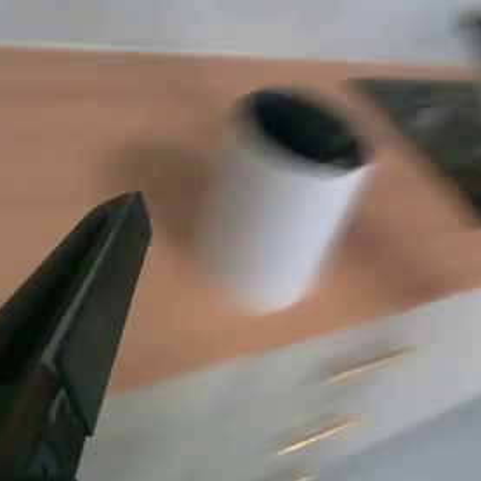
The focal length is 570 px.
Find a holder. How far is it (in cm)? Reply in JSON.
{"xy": [276, 198], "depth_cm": 54.6}
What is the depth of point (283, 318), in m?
0.652
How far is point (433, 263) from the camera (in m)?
0.836
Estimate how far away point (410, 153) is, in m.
1.056
